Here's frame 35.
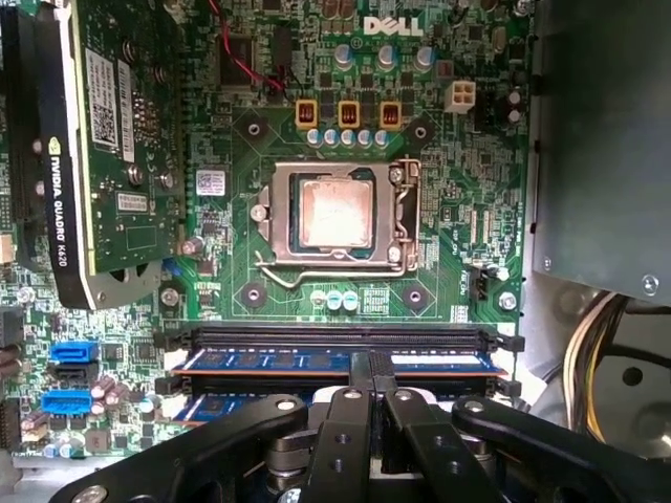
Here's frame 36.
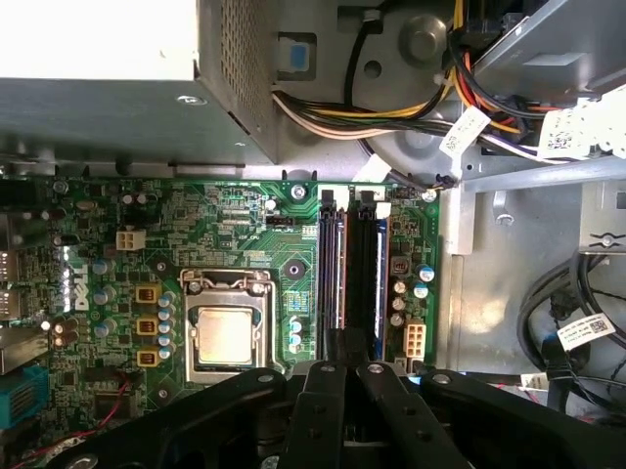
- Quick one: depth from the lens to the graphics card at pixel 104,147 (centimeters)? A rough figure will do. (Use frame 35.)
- Approximately 12 cm.
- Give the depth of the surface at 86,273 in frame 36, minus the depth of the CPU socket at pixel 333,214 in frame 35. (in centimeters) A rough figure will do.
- 3 cm.
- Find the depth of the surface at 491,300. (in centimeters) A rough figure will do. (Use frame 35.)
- Approximately 19 cm.
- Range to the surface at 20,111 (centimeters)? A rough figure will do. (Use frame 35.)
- Approximately 18 cm.
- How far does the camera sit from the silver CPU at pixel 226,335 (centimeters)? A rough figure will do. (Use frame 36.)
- Approximately 22 cm.
